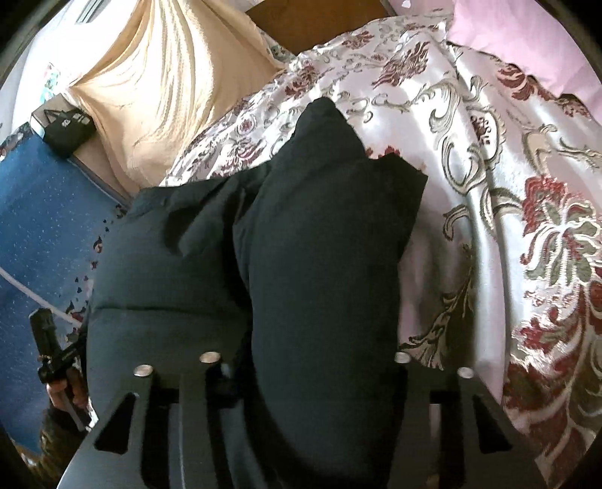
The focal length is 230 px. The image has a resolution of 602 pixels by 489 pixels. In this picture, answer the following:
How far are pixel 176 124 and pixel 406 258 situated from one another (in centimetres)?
122.6

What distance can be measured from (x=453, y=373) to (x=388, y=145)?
0.681 ft

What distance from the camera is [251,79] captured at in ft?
3.141

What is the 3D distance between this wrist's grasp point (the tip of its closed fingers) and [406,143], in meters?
0.183

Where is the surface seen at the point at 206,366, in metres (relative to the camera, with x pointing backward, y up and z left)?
(-0.075, -0.041, 0.036)

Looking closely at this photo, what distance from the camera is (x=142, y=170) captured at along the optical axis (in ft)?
3.236

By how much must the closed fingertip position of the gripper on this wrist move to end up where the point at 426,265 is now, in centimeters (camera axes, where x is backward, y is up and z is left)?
(0.0, 3.0, -7.6)

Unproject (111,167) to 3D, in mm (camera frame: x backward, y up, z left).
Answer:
(-1006, 548, 1187)

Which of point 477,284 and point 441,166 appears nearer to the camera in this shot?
point 477,284

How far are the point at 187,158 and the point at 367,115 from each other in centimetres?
65.1

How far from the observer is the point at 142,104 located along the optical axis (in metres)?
0.879

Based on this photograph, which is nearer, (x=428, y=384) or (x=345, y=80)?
(x=428, y=384)

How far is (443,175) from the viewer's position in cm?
14.5

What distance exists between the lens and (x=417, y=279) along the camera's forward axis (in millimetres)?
130

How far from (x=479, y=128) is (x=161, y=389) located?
0.236 metres

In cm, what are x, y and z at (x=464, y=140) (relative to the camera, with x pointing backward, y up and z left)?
(-12.3, 8.4, -11.8)

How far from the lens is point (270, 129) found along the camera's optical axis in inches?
16.12

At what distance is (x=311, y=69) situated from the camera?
1.604 feet

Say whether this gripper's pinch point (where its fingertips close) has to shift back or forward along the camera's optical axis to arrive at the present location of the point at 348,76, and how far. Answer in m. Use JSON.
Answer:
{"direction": "forward", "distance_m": 0.233}

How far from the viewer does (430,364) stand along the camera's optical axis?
10.1 cm

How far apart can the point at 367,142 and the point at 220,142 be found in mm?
451

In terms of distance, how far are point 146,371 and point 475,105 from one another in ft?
0.892

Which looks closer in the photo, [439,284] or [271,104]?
[439,284]

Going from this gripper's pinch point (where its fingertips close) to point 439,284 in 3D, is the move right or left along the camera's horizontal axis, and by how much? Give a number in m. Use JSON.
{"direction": "right", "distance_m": 0.079}

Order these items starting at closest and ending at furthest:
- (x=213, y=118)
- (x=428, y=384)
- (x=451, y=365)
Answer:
1. (x=428, y=384)
2. (x=451, y=365)
3. (x=213, y=118)

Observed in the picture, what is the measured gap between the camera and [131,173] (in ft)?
3.313

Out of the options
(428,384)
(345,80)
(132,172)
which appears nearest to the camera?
(428,384)
